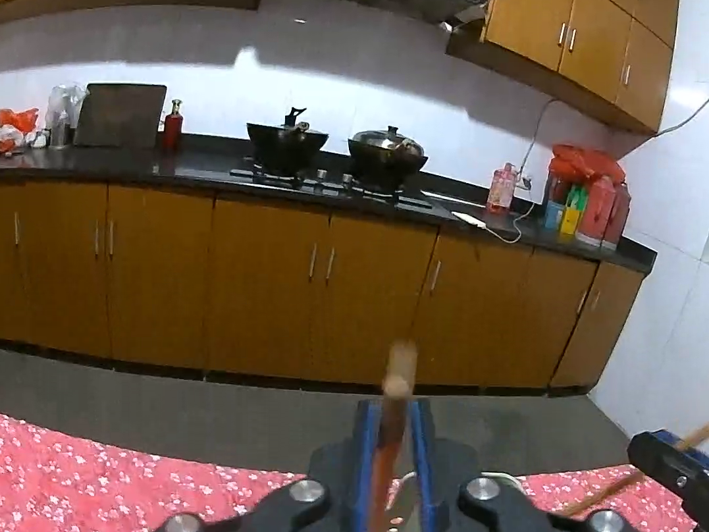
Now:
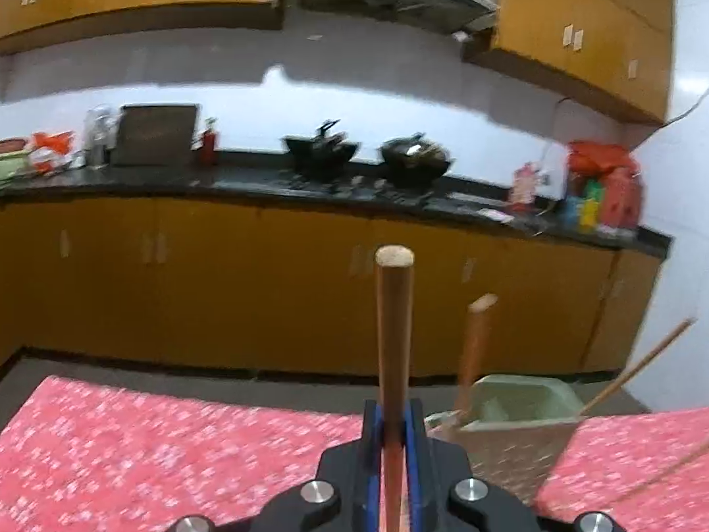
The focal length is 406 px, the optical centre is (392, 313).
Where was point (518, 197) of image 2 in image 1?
[495, 199]
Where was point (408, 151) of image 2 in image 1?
[381, 145]
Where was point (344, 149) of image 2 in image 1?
[309, 140]
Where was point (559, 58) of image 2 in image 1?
[550, 58]
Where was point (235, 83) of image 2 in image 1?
[206, 64]
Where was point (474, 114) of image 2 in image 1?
[455, 109]
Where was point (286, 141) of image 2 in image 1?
[248, 128]
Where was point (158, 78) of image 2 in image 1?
[128, 56]
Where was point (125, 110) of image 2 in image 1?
[90, 88]
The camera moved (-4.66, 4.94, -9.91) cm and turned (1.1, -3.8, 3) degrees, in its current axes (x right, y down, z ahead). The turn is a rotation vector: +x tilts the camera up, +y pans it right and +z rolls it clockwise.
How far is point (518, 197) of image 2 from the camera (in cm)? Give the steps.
Match in image 1: (495, 199)
Lens distortion: too large to triangulate
Depth by eye: about 195.8 cm
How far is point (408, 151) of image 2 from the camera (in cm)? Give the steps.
Match in image 1: (381, 145)
Lens distortion: too large to triangulate
Depth by eye: about 152.0 cm
